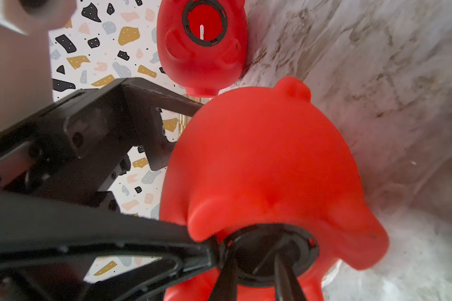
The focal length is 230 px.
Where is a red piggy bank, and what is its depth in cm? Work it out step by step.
Pixel: (201, 33)
Opposite edges: (157, 27), (247, 40)
Size in pixels = √((247 - 157)² + (40 - 27)²) = 91 px
Physical size ≈ 9.2 cm
Distance = focal length · physical size / size in pixels = 230 · 9.2 / 91 = 23.3 cm
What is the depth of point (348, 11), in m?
0.139
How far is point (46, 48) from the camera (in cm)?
11.0
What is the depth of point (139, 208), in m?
0.679
